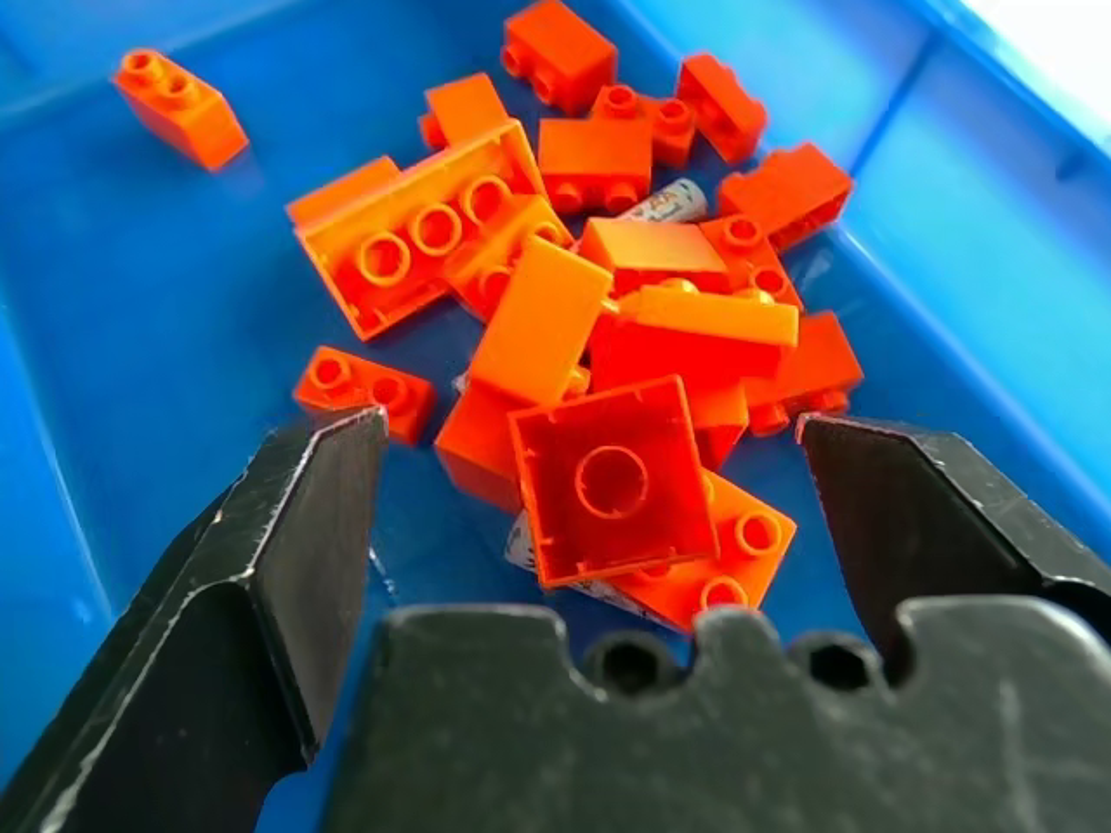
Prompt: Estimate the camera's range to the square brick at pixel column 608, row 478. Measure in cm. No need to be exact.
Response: 13

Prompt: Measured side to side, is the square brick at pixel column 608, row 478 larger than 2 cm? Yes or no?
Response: Yes

